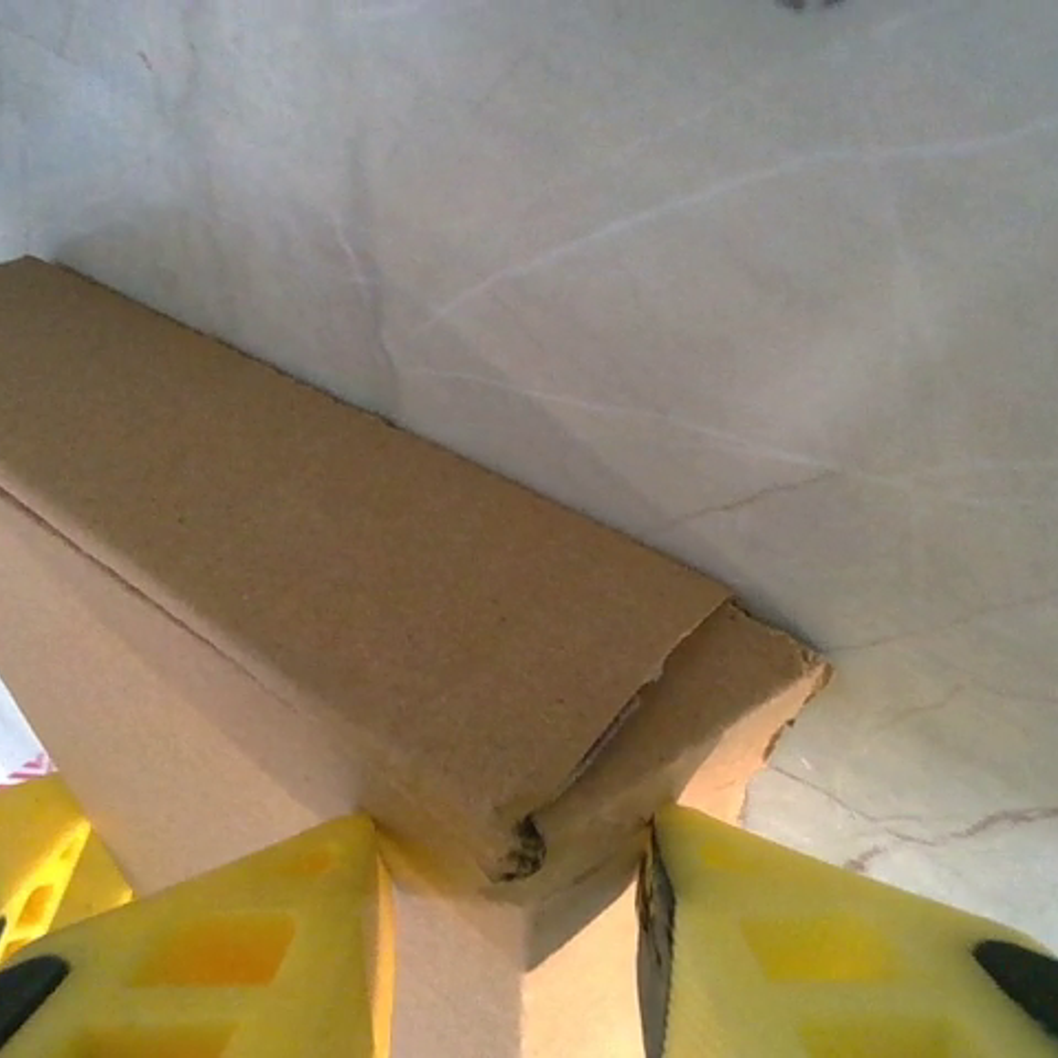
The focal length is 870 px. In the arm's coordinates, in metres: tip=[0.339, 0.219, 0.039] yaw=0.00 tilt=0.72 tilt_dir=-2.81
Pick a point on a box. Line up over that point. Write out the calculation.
Box: pixel (263, 611)
Going straight down, the gripper lands at: (514, 858)
Error right in the image ≈ -0.029 m
Error up in the image ≈ 0.023 m
Image right, in the arm's axes = (cos(yaw), sin(yaw)) = (cos(0.00), sin(0.00)) = (1.000, 0.000)
Image up, in the arm's axes = (-sin(yaw), cos(yaw)) = (0.000, 1.000)
Move = error right × image right + error up × image up = -0.029 × (1.000, 0.000) + 0.023 × (0.000, 1.000) = (-0.029, 0.023) m
Goal = tip + move = (0.339, 0.219) + (-0.029, 0.023) = (0.310, 0.242) m
Length of the move = √((-0.029)² + 0.023²) = 0.037 m
Lined up before the move (within 0.02 m)? 0.037 ≥ 0.02, so no
